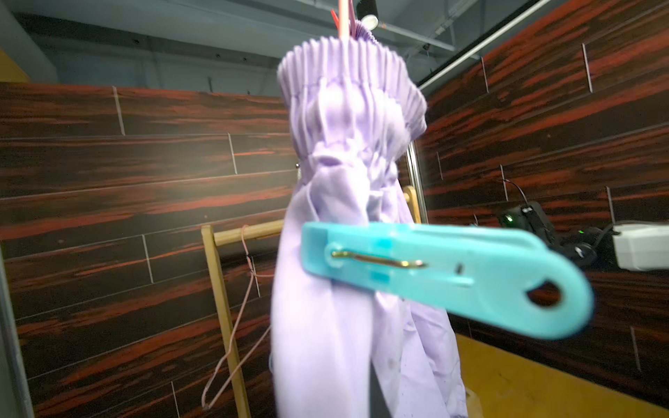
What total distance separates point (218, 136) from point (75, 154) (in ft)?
0.913

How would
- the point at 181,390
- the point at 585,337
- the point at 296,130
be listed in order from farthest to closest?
the point at 585,337
the point at 296,130
the point at 181,390

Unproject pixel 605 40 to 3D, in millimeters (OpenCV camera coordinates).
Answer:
(603, -371, 538)

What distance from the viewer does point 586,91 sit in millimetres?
575

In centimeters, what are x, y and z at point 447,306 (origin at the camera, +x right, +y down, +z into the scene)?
(2.9, 2.5, 6.6)

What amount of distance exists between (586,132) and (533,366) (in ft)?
2.098

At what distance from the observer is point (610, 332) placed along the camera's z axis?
1.995 feet

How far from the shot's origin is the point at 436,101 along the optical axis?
907 millimetres

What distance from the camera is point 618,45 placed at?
524 millimetres

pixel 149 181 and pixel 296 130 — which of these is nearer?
pixel 296 130

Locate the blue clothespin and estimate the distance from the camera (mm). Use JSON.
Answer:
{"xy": [434, 275], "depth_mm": 67}

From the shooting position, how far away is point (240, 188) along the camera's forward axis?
66.0cm

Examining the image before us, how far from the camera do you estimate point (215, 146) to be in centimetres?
63.1

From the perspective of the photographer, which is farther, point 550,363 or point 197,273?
point 550,363

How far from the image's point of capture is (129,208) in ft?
1.736

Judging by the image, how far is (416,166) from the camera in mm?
1030

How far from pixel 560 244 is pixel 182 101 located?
2.817ft

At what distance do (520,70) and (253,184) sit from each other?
2.718 ft
